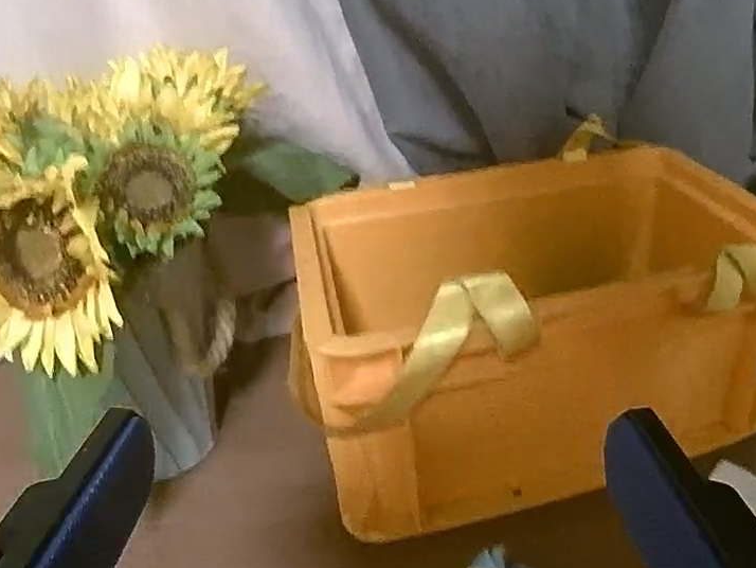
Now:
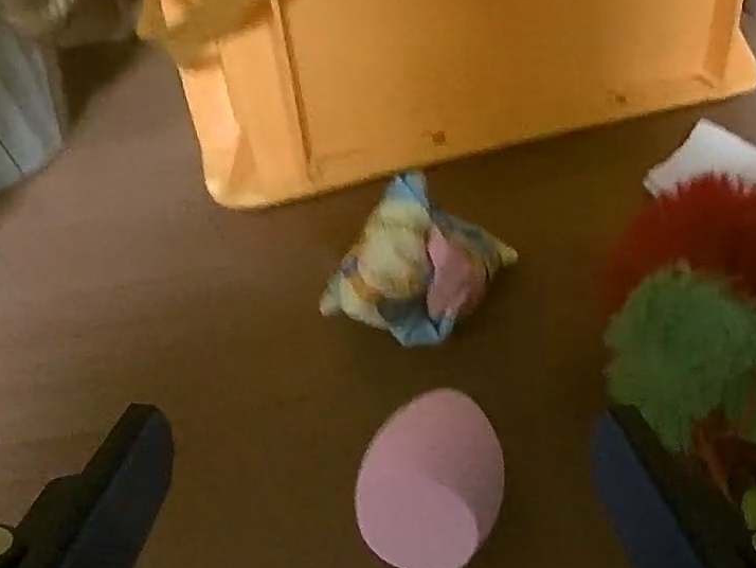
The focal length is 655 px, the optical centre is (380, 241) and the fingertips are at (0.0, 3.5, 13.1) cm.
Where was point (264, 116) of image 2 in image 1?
[391, 479]
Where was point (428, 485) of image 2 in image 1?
out of view
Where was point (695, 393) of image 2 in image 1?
out of view
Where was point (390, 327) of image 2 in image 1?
out of view
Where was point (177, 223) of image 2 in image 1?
[315, 540]
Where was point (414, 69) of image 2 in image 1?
[502, 448]
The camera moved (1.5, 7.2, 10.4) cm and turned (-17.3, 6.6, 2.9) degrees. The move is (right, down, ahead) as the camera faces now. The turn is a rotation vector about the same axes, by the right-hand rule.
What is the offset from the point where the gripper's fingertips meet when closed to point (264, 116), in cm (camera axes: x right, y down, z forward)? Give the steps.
In image 1: (391, 479)
Lens distortion: too large to triangulate
Depth by eye ≈ 24.4 cm
Right of the camera ≈ -4.4 cm
Down from the camera ≈ -4.8 cm
From the fingertips = (right, down, depth) − fingertips = (-4.4, -4.8, 24.4) − (0.0, 3.5, 13.1) = (-4.4, -8.3, 11.3) cm
Would closing now pinch that exact spot? no
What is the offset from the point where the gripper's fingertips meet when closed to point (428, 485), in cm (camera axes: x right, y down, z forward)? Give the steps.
In image 1: out of view, so can't triangulate
Depth by eye ≈ 14.5 cm
Right of the camera ≈ 1.1 cm
Down from the camera ≈ 5.7 cm
From the fingertips = (right, down, depth) − fingertips = (1.1, 5.7, 14.5) − (0.0, 3.5, 13.1) = (1.1, 2.2, 1.4) cm
Would closing now pinch that exact spot? no
